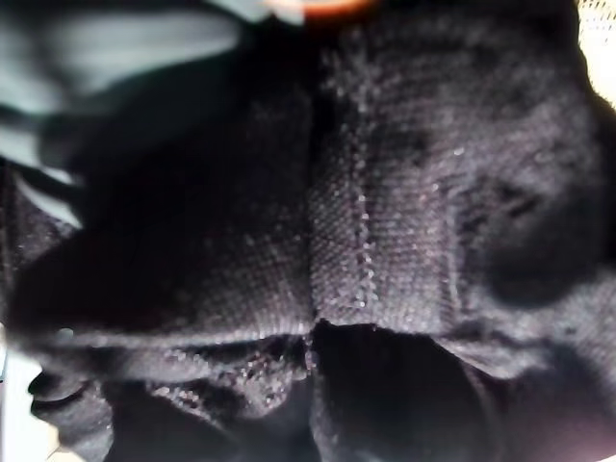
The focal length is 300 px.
The z-distance from the camera to pixel (331, 266) is 57 mm.
From the look of it, pixel (179, 63) is 50 mm from the camera.
Along the camera's viewing axis, pixel (195, 28) is 47 mm out.
